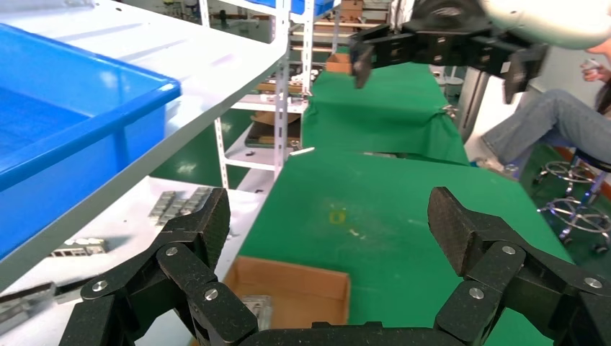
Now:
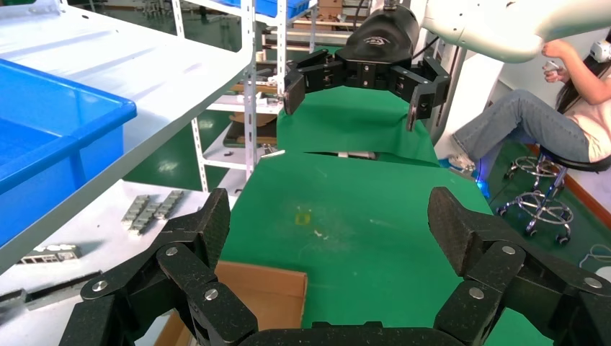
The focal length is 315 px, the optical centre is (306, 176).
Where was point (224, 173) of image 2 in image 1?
[245, 173]
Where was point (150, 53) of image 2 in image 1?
[183, 44]
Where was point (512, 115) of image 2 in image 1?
[547, 116]
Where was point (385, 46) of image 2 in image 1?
[459, 16]
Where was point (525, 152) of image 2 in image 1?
[556, 157]
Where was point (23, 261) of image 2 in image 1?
[53, 254]
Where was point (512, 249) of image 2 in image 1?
on the gripper
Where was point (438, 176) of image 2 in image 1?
[476, 175]
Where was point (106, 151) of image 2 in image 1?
[149, 133]
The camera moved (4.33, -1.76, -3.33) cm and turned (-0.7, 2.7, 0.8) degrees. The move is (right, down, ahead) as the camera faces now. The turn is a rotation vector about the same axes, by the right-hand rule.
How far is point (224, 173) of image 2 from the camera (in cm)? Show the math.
Same point in image 1: (245, 173)
Lens distortion: small
Without the rotation = (245, 173) rotated by (0.7, -2.7, -0.8) degrees = (229, 170)
Disparity in x = 229 - 224 = 5 px, too small to triangulate
Depth by eye ≈ 222.1 cm
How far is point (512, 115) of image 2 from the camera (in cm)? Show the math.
Same point in image 1: (547, 116)
Lens distortion: small
Without the rotation = (547, 116) rotated by (0.7, -2.7, -0.8) degrees = (524, 111)
Disparity in x = 524 - 512 = 12 px
Pixels from centre = 524 - 306 = 218 px
Depth = (focal length · move right - pixels from centre · move ahead) / disparity = (315 · 4.33 - 218 · (-3.33)) / 12 = (1363.95 - (-725.94)) / 12 = 2089.89 / 12 = 174.2 cm
